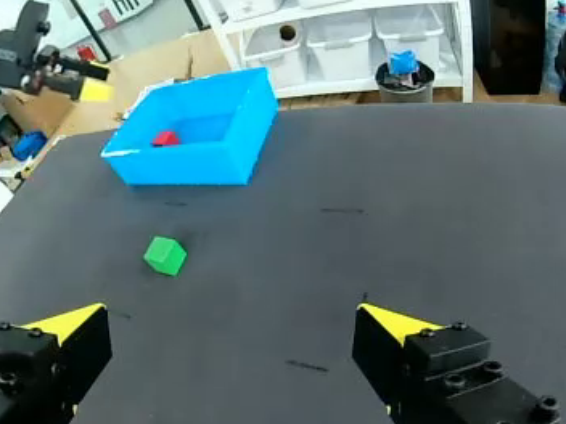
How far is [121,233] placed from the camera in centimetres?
42.9

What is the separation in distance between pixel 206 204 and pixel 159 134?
16.8cm

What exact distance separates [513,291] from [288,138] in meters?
0.328

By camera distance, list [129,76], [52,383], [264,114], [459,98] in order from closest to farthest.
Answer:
[52,383] → [264,114] → [459,98] → [129,76]

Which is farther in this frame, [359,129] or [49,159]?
[49,159]

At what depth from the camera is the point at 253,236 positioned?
362 millimetres

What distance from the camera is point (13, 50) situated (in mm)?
268

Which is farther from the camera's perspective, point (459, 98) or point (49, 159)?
point (459, 98)

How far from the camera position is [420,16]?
4.323ft

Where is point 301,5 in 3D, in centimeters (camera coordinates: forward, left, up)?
(120.3, -9.5, 83.6)

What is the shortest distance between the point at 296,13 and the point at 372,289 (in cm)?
130.8

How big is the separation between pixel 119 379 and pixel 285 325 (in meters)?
0.182

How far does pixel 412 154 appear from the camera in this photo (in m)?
0.364

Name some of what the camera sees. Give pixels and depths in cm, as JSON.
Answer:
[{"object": "green cube", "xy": [166, 254], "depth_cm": 34.5}, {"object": "tabletop", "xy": [425, 217], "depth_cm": 31.0}]

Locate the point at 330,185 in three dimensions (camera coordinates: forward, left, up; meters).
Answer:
(0.374, -0.053, 0.029)

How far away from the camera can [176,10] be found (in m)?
3.103

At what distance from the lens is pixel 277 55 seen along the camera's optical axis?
1466 millimetres

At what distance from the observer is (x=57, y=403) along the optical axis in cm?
5.8
